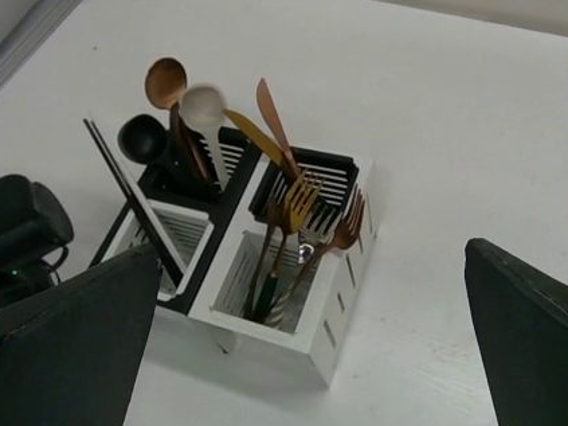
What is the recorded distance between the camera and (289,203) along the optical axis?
1.430 ft

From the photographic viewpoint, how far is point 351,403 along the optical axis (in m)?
0.510

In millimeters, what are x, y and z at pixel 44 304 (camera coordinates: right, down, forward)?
(-44, 17, 103)

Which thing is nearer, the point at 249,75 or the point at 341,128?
the point at 341,128

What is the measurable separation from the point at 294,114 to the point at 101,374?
60.0 cm

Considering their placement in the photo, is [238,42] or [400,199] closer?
[400,199]

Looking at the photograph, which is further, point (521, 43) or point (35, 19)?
point (35, 19)

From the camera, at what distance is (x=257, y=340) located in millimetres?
430

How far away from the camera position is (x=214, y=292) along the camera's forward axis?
451mm

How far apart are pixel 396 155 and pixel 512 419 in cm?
54.4

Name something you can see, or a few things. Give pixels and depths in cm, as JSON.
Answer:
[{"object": "black chopstick", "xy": [128, 195], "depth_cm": 49.9}, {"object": "copper spoon", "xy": [165, 74], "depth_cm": 51.5}, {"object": "black spoon", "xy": [143, 137], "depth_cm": 51.8}, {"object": "eating utensils", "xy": [257, 135], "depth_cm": 48.9}, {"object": "white spoon", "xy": [204, 105], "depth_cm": 51.4}]

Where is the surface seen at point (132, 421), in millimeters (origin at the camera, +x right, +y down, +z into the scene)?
(-148, 203, 542)

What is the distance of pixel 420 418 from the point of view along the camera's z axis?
0.491m

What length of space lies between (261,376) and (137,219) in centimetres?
19.5

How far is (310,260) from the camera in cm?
45.0

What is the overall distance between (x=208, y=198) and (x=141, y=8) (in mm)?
461

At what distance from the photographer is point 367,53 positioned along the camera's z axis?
2.370 ft

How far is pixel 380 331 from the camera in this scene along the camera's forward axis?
537 millimetres
